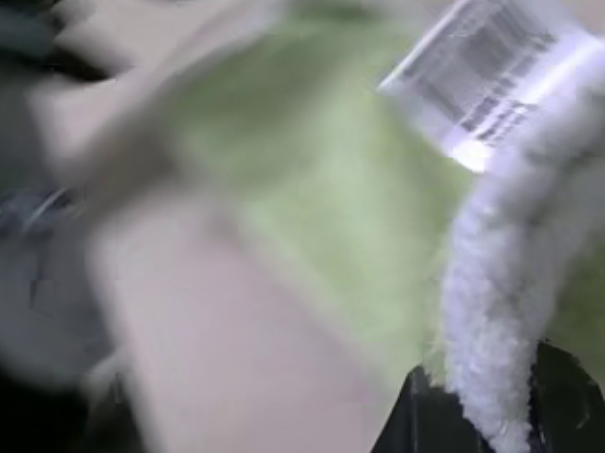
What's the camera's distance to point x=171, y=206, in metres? approx. 0.37 m
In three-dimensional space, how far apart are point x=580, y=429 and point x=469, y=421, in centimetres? approx. 1 cm
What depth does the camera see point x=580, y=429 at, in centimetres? approx. 7 cm
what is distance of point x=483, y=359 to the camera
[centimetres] approx. 7 cm
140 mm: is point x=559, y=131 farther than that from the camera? no
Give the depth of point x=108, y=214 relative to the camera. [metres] approx. 0.40 m
